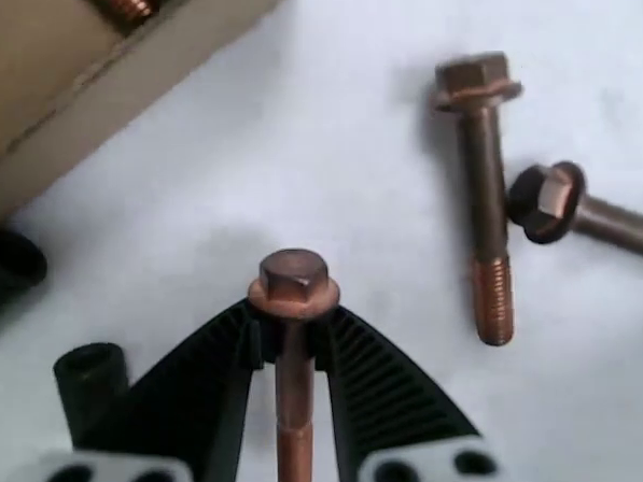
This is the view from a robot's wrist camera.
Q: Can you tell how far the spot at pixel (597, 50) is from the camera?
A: 12.0 cm.
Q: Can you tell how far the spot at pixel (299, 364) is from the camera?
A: 12.1 cm.
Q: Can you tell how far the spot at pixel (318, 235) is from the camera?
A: 13.6 cm.
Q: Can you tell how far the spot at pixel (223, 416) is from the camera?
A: 8.9 cm.
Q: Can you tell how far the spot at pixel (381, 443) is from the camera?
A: 8.4 cm.
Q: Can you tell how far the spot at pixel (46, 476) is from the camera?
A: 7.0 cm.
